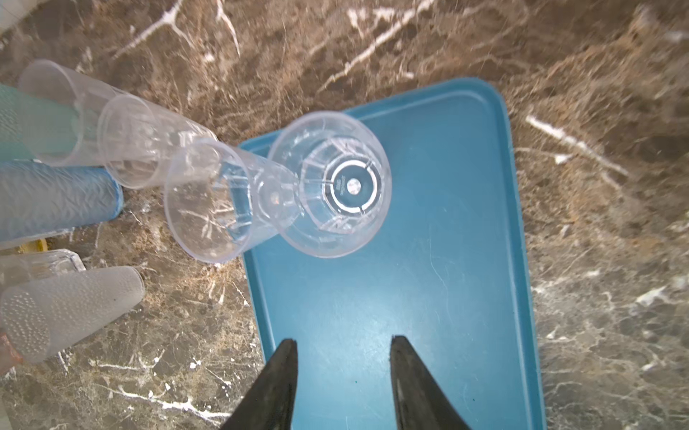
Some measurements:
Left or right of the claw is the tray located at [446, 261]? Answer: right
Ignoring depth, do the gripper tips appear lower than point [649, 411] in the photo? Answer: no
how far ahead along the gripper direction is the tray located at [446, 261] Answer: about 12.0 centimeters
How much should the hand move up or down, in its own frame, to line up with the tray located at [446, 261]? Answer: down: 4.8 centimeters
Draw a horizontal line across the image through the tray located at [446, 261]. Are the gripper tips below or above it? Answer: below
